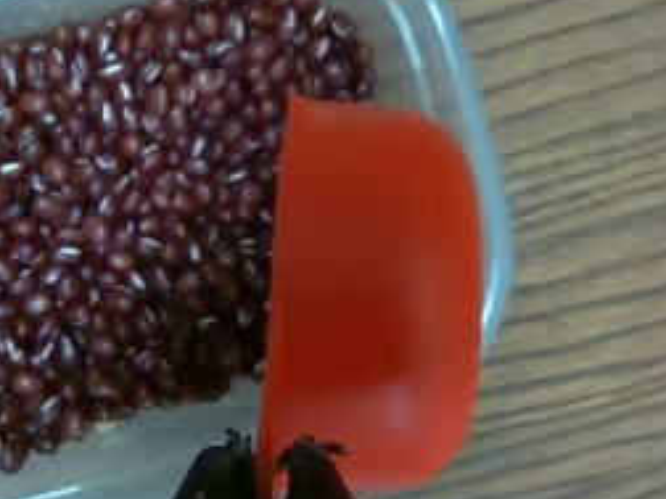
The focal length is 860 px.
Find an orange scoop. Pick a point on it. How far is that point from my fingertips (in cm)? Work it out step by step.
Where the fingertips would meet: pixel (284, 495), depth ≈ 9.5 cm
Orange scoop: pixel (373, 370), depth ≈ 11.3 cm
Ahead = object depth − fingertip depth = 11.3 − 9.5 = 1.8 cm
Right of the fingertips ≈ 1.2 cm
Down from the fingertips ≈ -1.0 cm
Total distance = √(ahead² + right² + down²) = √(1.8² + 1.2² + (-1.0)²) = 2.4 cm
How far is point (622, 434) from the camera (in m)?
0.253
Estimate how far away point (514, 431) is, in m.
0.249
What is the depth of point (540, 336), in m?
0.250
